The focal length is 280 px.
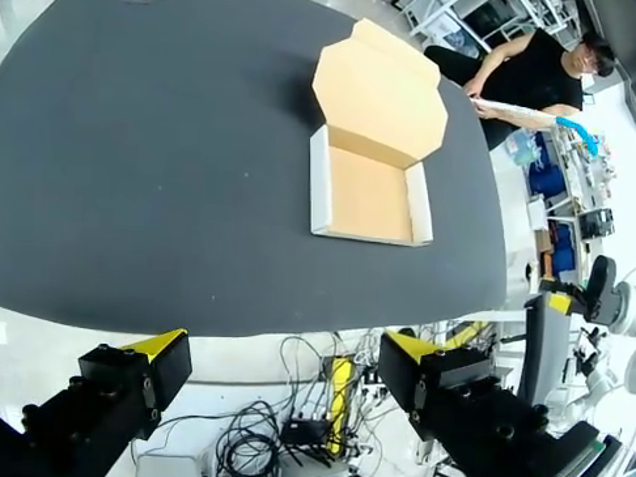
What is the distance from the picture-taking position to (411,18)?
2340 mm

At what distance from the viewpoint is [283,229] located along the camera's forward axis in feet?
1.088

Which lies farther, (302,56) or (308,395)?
(308,395)

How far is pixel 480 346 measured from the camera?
5.546 ft

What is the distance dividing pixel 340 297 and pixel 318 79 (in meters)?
0.284

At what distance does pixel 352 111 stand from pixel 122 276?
1.141ft

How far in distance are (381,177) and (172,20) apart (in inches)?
17.26

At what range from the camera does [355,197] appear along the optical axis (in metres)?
0.393

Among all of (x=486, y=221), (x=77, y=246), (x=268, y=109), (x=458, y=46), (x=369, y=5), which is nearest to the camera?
(x=77, y=246)

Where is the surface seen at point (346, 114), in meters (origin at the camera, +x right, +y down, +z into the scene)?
(0.041, -0.167, 0.346)

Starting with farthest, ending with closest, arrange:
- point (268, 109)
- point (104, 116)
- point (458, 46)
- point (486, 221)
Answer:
point (458, 46), point (486, 221), point (268, 109), point (104, 116)

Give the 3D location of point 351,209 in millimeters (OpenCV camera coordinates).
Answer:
(47, -40, 385)

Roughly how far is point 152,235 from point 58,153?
0.540 ft

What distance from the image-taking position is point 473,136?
68.6 centimetres

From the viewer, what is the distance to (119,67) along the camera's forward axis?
24.8cm

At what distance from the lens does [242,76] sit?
0.341 metres

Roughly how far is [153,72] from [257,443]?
115.0 cm

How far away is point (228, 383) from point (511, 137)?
152.59 inches

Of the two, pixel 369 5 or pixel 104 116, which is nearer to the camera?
pixel 104 116

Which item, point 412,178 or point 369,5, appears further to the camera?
point 369,5

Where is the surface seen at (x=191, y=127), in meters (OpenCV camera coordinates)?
(-0.151, -0.137, 0.293)

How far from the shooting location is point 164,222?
0.859 ft

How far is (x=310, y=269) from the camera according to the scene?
34.1 cm
